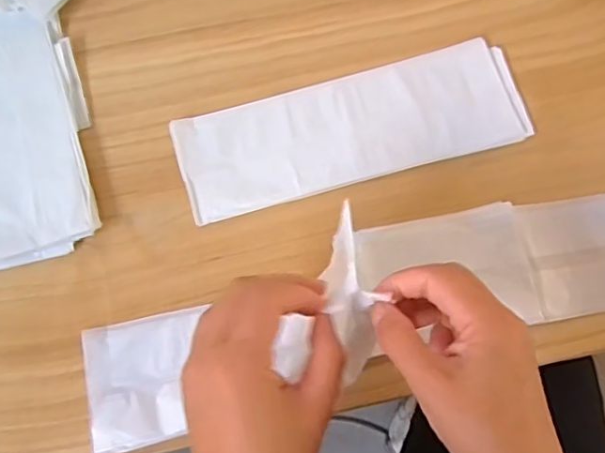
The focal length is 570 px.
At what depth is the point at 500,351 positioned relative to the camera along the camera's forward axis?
26.9cm

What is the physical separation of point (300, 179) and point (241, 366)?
184 mm

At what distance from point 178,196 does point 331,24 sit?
0.185m

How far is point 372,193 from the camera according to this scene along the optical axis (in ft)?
1.387

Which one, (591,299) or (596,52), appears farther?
(596,52)

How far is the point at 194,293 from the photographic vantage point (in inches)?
15.99

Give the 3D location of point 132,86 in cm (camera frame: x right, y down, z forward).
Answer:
(-13.3, -11.0, 44.2)

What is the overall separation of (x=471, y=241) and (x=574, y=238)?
0.077 m

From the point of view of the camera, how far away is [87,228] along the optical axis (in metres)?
0.402

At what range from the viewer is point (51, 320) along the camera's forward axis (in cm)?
39.7

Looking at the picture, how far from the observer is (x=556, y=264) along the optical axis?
0.409m

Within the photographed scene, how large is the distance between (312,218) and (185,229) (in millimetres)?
92

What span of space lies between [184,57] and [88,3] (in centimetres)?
9.3

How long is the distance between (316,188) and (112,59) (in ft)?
0.636

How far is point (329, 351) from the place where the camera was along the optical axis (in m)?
0.295

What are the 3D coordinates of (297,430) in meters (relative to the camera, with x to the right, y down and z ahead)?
(-0.003, 0.094, 0.274)

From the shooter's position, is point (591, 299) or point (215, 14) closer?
point (591, 299)

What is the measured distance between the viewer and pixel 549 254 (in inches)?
16.12

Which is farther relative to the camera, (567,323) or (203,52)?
(203,52)

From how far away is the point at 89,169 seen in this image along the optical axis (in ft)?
1.377

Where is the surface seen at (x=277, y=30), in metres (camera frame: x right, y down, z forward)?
(-0.020, -0.159, 0.455)
